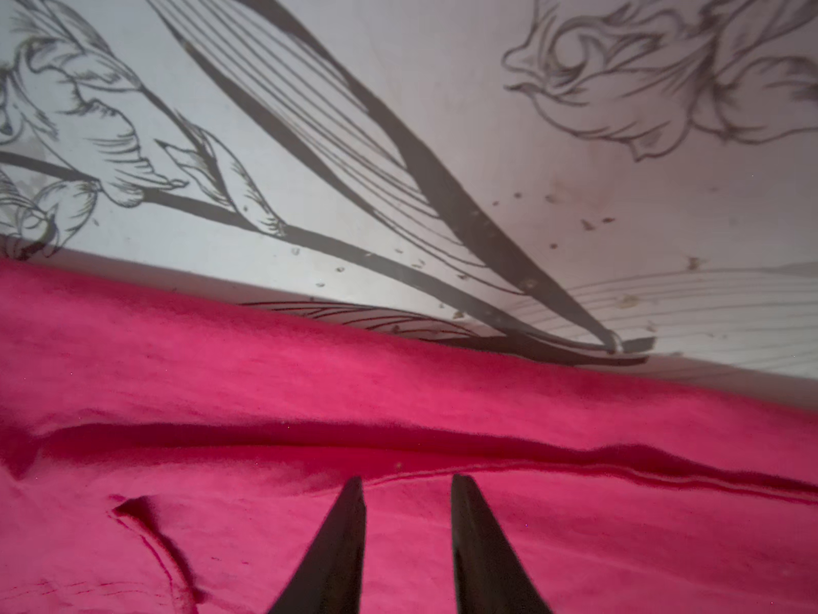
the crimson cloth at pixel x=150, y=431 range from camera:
15.9 cm.
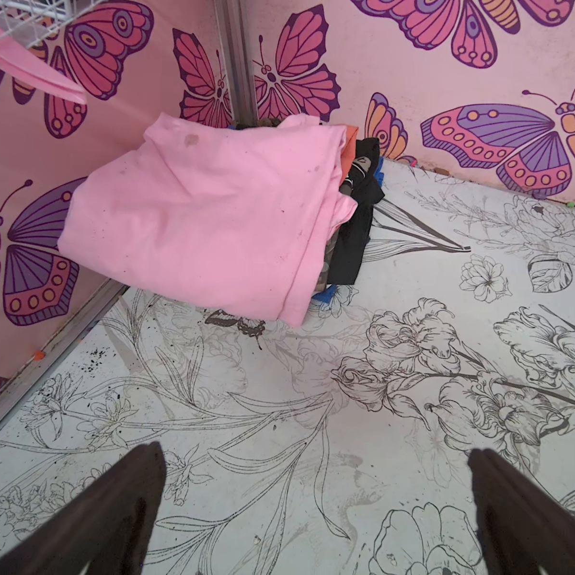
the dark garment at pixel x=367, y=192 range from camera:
38.8 cm.
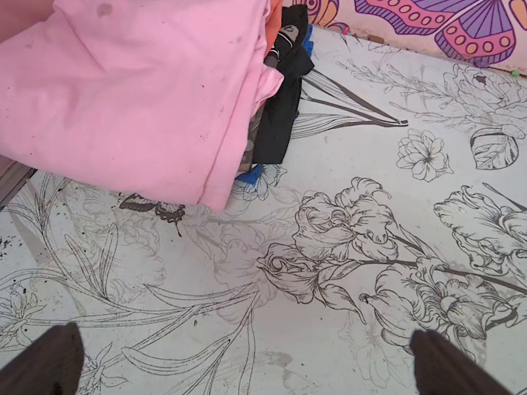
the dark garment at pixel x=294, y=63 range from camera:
38.3 cm.
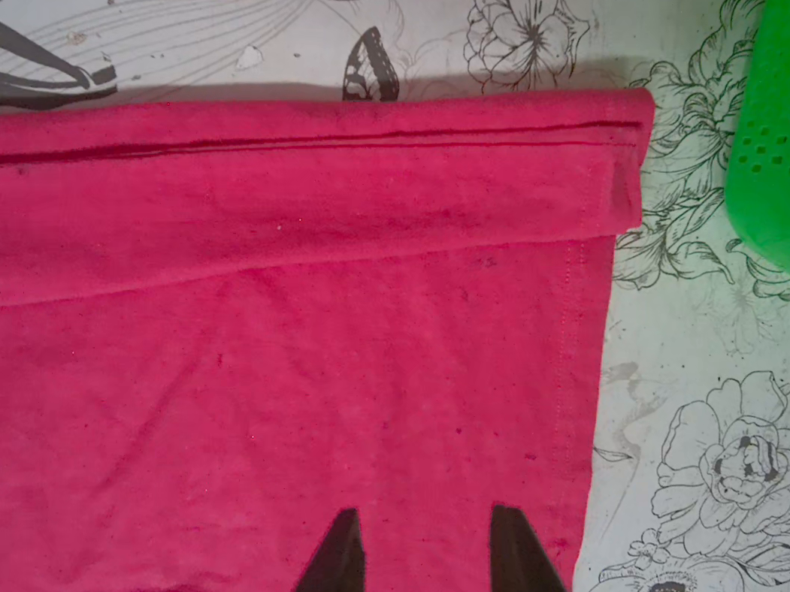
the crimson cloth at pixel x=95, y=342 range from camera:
21.3 cm.
